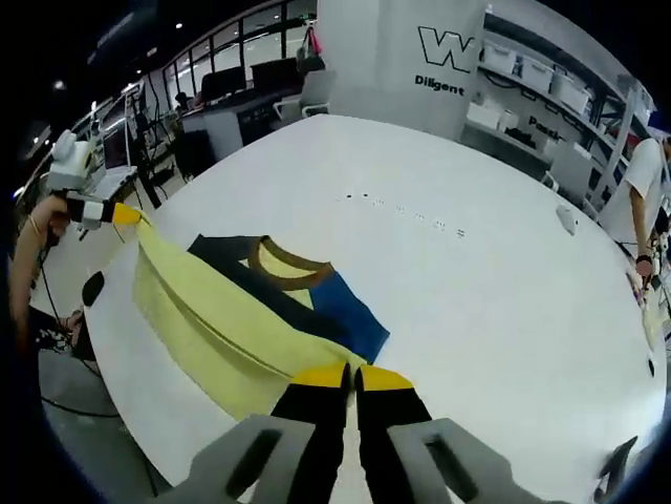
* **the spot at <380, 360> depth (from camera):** 236 millimeters
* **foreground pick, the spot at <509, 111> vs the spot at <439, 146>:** the spot at <439, 146>
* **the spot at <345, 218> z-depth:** 385 millimeters
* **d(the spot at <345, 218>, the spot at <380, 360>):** 245 millimeters
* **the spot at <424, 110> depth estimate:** 1900 millimeters
